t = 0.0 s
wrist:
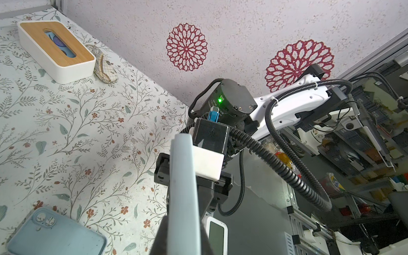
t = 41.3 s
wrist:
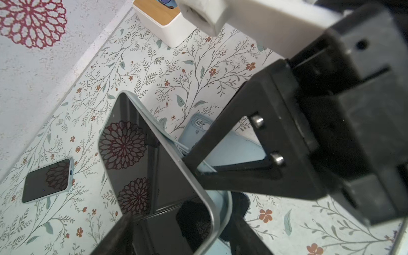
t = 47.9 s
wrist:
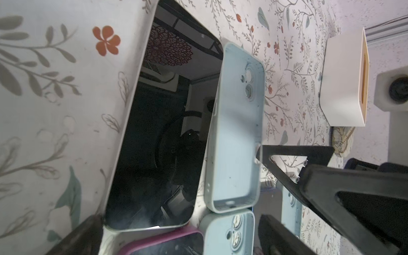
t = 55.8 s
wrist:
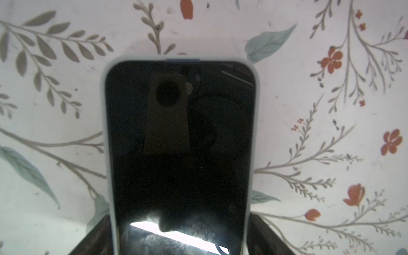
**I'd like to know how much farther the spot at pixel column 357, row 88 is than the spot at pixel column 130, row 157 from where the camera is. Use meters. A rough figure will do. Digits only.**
0.04

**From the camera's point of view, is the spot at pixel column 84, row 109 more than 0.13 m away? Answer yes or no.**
No

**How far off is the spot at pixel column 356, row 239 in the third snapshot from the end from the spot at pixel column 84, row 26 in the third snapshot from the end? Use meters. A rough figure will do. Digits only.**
0.74

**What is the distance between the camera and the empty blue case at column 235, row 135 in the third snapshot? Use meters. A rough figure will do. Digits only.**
0.19

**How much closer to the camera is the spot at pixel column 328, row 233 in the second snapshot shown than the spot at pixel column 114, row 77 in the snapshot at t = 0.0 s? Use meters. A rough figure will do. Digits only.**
0.30

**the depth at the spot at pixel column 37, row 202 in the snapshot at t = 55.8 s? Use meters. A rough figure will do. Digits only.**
0.08

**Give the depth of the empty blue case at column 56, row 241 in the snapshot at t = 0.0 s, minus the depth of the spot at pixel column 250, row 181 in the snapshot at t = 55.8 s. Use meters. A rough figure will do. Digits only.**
0.19

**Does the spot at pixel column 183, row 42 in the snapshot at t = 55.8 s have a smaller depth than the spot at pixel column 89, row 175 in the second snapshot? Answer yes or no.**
Yes

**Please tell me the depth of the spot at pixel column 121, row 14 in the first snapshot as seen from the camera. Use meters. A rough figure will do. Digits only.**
0.63

